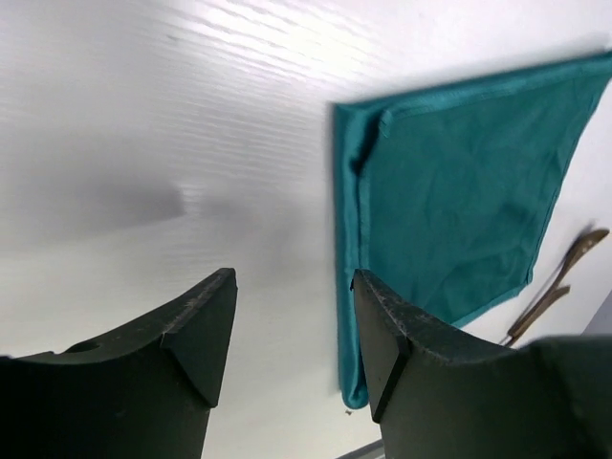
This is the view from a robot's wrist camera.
between the napkin at (449, 191) and point (153, 111) which is further from camera
(A) point (153, 111)
(B) the napkin at (449, 191)
B

between point (79, 83) and point (345, 224) which is further from camera
(A) point (79, 83)
(B) point (345, 224)
B

between point (470, 114) and point (584, 158) which is further from camera
(A) point (584, 158)
(B) point (470, 114)
A

between point (230, 236) and point (473, 177) which is further from camera
(A) point (473, 177)
(B) point (230, 236)
A

how far is point (473, 177) from point (470, 114) in real life
(A) 9 cm
(B) 3 cm
(C) 5 cm
C

